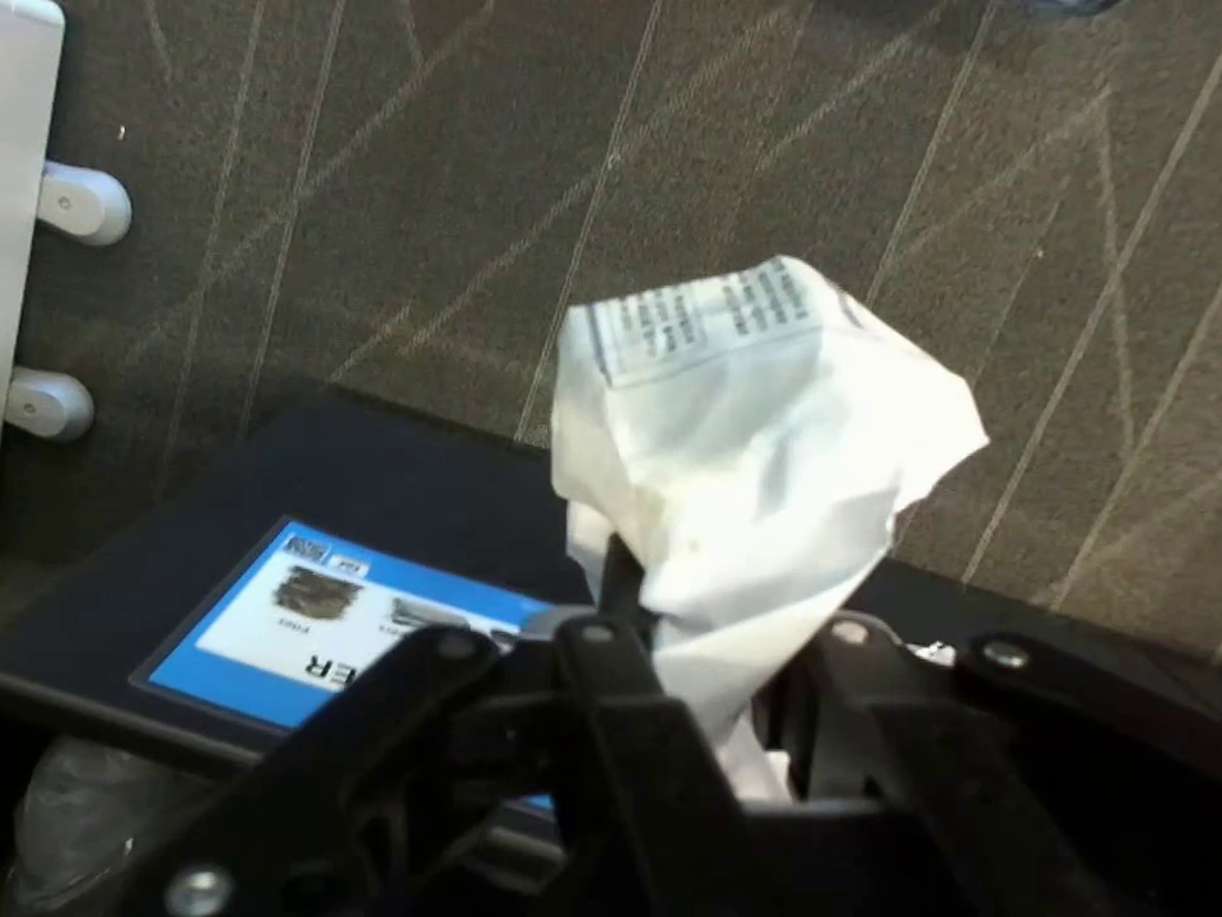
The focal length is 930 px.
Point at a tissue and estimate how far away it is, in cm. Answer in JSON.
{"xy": [736, 447], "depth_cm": 12.8}
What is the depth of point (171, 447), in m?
1.153
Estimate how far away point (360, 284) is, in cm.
106.7
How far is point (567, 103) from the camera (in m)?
0.984
